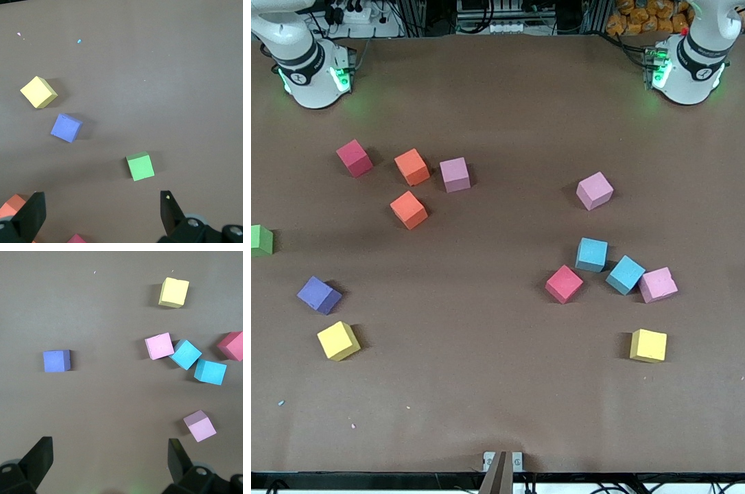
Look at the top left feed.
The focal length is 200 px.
the green cube at (139,166) lateral offset from jaws (inches): right: 3.1
depth of the green cube at (139,166) (inches): 20.8
